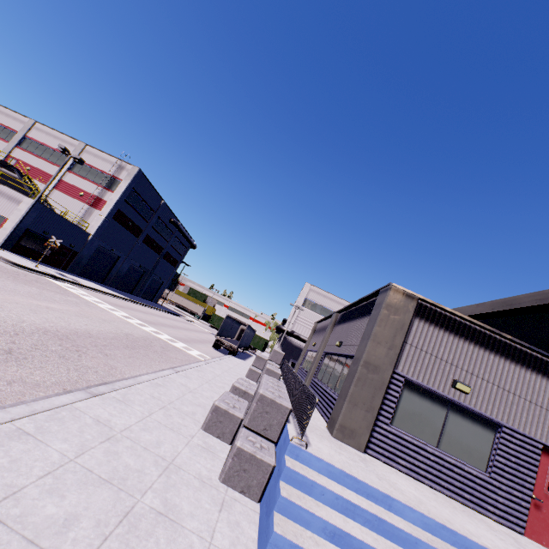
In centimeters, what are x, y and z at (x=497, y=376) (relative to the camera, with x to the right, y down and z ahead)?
(694, 317, 856)

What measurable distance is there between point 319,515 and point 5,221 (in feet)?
106

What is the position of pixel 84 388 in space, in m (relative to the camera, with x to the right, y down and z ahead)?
(-5.02, 3.01, 7.26)

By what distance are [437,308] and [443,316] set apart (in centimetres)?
34

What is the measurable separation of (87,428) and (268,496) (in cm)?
374

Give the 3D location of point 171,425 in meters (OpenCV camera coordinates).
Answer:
(-2.68, 3.92, 7.11)

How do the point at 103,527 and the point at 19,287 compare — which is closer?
the point at 103,527

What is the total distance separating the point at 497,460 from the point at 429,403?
2.27 m

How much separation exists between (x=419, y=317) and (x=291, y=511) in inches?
268

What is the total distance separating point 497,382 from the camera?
8.52m

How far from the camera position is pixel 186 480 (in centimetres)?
524

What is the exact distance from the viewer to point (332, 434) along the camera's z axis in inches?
314

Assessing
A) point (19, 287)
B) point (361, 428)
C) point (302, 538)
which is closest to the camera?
point (302, 538)

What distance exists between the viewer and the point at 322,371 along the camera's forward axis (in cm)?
1484

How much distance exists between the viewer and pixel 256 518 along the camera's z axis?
17.0 ft

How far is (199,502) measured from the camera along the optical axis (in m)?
4.84

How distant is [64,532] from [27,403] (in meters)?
2.93

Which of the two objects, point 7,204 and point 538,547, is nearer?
point 538,547

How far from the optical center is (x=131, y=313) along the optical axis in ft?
84.7

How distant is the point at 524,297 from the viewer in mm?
13547

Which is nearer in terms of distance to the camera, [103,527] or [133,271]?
[103,527]

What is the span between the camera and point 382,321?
8750 millimetres

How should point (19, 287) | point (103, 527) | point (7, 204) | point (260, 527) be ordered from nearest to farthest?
point (103, 527), point (260, 527), point (19, 287), point (7, 204)
